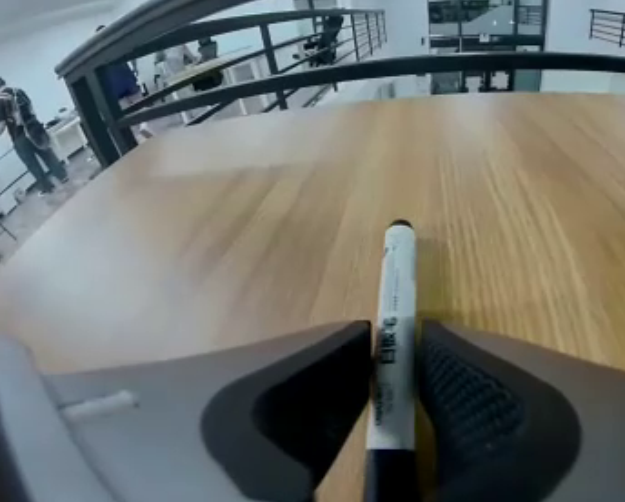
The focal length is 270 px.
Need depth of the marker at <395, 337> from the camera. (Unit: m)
~0.112 meters

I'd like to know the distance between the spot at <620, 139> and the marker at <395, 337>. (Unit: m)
~0.282 meters

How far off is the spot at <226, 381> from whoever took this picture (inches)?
~3.0 inches

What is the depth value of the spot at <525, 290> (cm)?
~10.5 centimeters

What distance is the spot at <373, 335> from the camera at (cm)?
~11.7 centimeters

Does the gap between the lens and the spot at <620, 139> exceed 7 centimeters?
yes

